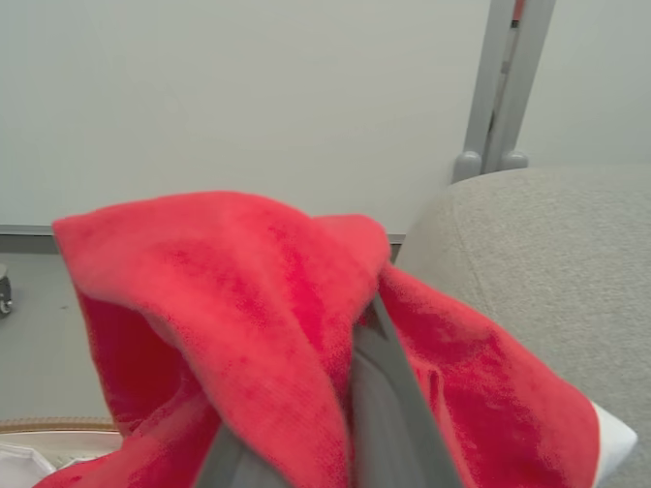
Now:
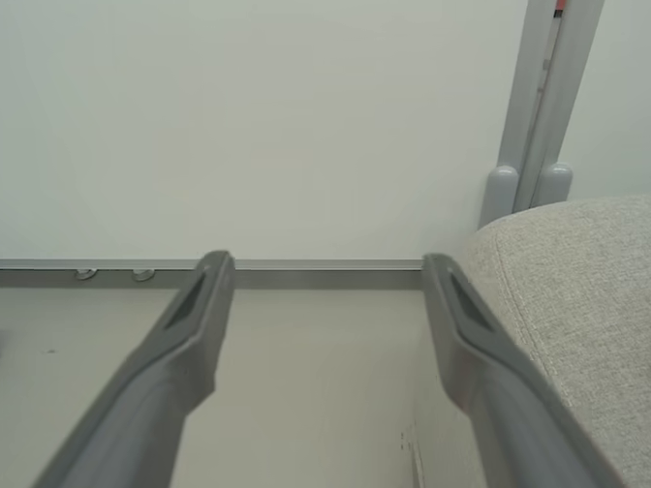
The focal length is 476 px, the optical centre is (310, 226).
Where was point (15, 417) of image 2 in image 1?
[33, 361]
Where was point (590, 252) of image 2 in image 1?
[517, 202]
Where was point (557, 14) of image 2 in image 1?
[514, 23]
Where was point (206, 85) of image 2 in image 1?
[214, 72]
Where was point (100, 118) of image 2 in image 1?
[118, 98]
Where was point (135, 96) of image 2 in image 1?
[151, 79]
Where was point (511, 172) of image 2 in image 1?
[475, 157]
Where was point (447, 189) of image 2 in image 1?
[420, 171]
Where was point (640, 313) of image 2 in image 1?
[545, 240]
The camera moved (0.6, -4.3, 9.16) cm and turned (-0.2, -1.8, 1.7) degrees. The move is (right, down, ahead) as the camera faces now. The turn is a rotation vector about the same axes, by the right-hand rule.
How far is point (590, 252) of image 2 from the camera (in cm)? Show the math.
In image 1: (517, 202)
Lens distortion: small
With the camera's turn undone = (517, 202) rotated by (0.2, 1.8, -1.7) degrees = (534, 194)
Shift in y = 194 - 252 = -58 px
Pixels from centre = 194 - 226 = -32 px
Depth = (focal length * move down - pixels from centre * move ahead) / shift = (476 * (-4.3) - (-32) * 9.16) / (-58) = (-2046.8 - (-293.12)) / (-58) = -1753.68 / (-58) = 30.2 cm
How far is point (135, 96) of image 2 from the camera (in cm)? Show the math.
In image 1: (151, 79)
Lens distortion: small
With the camera's turn undone = (151, 79) rotated by (0.2, 1.8, -1.7) degrees = (163, 83)
Shift in x = 163 - 135 = 28 px
Pixels from centre = 163 - 310 = -147 px
Depth = (focal length * move right - pixels from centre * move ahead) / shift = (476 * 0.6 - (-147) * 9.16) / 28 = (285.6 - (-1346.52)) / 28 = 1632.12 / 28 = 58.3 cm
